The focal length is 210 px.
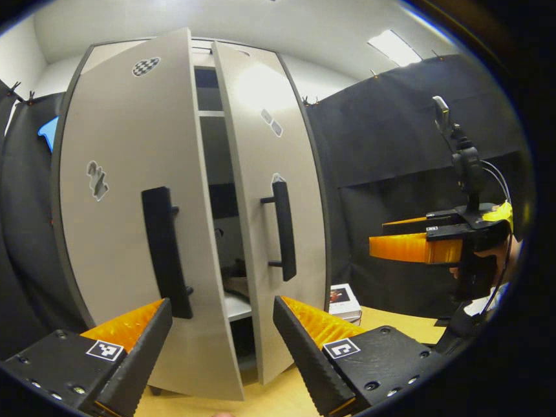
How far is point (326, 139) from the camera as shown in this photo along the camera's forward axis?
4.126 feet

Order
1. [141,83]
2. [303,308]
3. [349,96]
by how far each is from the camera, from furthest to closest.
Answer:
[349,96] > [141,83] > [303,308]

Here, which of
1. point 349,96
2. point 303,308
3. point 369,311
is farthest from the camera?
point 349,96

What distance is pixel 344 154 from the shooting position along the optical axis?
47.11 inches

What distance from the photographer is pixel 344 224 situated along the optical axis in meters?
1.244

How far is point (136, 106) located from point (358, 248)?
1273 mm

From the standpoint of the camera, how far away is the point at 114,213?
0.207 metres

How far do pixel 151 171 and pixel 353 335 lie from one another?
26.3 cm

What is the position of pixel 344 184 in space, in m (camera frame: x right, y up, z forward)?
(0.413, 0.163, 1.221)

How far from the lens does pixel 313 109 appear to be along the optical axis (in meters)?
1.283

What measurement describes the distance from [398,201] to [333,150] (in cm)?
53.4

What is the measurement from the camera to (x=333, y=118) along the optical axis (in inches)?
47.46

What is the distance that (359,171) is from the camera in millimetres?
1148

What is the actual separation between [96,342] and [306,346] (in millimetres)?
106

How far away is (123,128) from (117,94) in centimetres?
9.4

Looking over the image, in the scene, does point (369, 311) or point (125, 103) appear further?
point (369, 311)

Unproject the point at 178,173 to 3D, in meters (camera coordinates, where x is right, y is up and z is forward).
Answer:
(-0.111, 0.046, 0.209)

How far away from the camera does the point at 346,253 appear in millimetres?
1240

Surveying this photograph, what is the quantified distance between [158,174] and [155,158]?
0.024 m

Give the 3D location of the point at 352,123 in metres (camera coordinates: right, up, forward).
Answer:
(0.492, 0.579, 1.128)

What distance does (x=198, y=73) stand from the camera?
1.211 feet

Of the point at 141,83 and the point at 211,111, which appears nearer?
the point at 141,83

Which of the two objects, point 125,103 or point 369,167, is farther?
point 369,167
